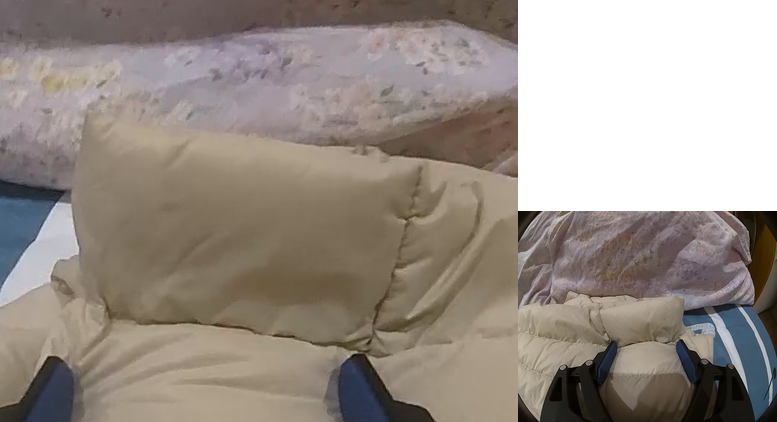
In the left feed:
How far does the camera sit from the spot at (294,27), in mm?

approximately 182 mm

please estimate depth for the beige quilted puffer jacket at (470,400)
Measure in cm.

approximately 11.0 cm

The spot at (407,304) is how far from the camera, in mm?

approximately 125 mm

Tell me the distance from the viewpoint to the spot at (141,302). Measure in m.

approximately 0.129 m

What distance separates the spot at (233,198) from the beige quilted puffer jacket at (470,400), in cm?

approximately 8.5 cm

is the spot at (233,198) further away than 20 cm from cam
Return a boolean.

false

